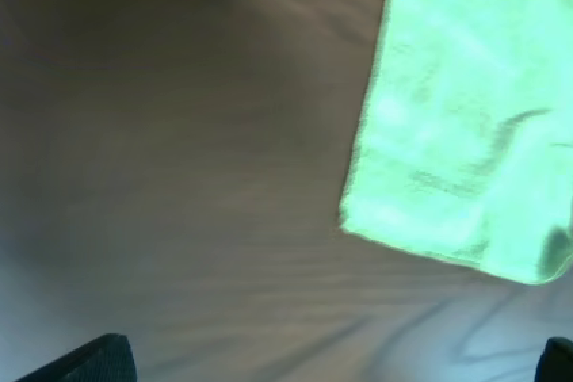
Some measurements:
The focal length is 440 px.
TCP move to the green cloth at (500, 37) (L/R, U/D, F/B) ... 0.147m right / 0.034m up / 0.335m forward
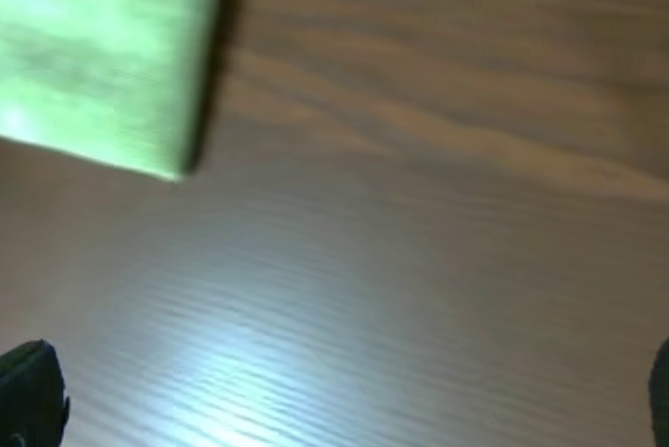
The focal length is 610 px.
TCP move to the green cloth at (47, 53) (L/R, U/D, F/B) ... 0.139m left / 0.002m up / 0.201m forward
